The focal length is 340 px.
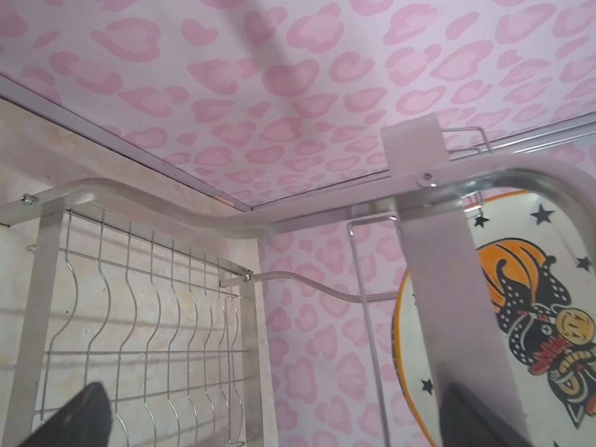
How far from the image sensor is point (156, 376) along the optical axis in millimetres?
435

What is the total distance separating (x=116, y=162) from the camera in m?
0.438

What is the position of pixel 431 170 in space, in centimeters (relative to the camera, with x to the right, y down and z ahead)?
(6.1, -2.3, 16.3)

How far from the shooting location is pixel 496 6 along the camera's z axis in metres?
0.394

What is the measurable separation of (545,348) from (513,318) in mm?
25

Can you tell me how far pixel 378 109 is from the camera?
54.6cm

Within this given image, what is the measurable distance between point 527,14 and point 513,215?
0.282m

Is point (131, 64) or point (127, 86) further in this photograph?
point (127, 86)

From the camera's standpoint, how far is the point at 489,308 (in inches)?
6.78

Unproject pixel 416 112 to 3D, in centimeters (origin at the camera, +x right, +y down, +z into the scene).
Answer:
(19.3, -17.3, 57.6)

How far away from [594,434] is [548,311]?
7.3 centimetres

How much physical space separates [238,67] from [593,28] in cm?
46.1

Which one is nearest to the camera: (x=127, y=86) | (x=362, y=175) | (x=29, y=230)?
(x=29, y=230)

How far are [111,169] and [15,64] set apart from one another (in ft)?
0.472

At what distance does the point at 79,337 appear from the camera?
34.4cm

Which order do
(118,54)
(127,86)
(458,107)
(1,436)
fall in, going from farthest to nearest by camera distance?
(458,107), (127,86), (118,54), (1,436)

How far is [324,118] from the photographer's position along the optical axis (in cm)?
54.1

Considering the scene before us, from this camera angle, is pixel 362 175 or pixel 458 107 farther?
pixel 362 175

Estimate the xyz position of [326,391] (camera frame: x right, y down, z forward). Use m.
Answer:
(0.058, 0.344, 0.779)

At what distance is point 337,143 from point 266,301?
42.1 centimetres

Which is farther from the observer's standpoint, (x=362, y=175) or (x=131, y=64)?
(x=362, y=175)

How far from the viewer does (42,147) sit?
0.342 m

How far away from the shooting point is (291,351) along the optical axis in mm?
817
